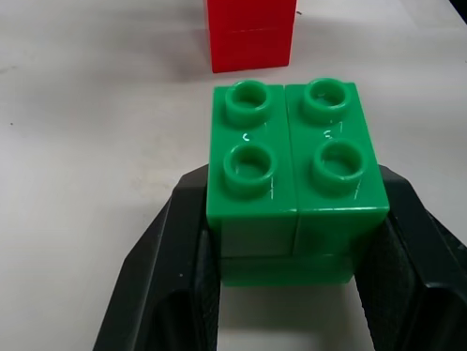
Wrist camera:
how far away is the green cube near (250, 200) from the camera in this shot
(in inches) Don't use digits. Three inches
